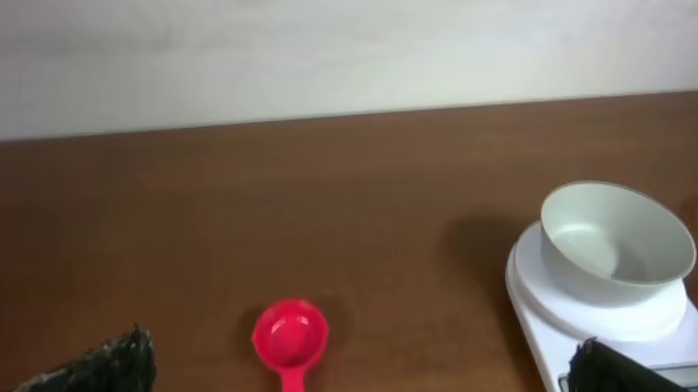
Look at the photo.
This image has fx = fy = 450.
**which direction does the white bowl located at (618,249) have to move sideways to be centered in the pic?
(a) right
(b) left**
b

**Keeping the red scoop located at (291,332) where it is, which way must the white scale located at (669,341) be moved to reach it, right or left?
(a) right
(b) left**
b

**Assess: is the white bowl located at (618,249) too wide for a finger spread of 20 centimeters?
(a) No
(b) Yes**
a

**In the frame, which way do you look from the white bowl located at (618,249) to find the red scoop located at (291,332): down or up?
(a) down
(b) up**
a

**Quick one: in the image, is the white bowl located at (618,249) down or up from the white scale located at (669,341)?
(a) down
(b) up**
b

